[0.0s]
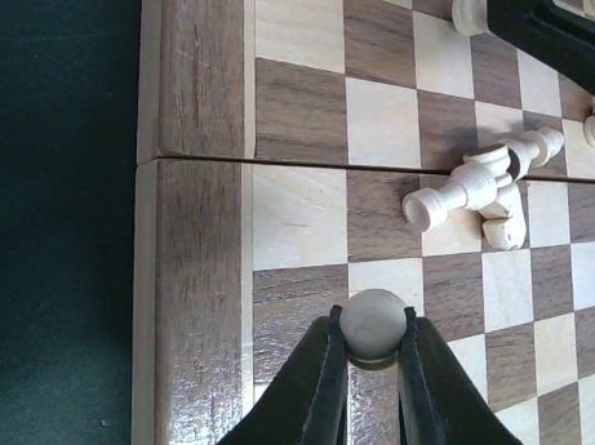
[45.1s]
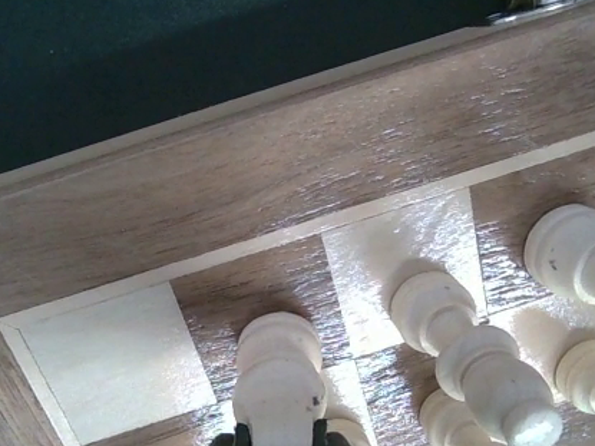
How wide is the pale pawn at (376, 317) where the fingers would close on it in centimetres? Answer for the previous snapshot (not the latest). The pale pawn at (376, 317): about 1.0 cm.
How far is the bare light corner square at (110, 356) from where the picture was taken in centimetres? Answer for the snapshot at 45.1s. Approximately 11.3 cm.
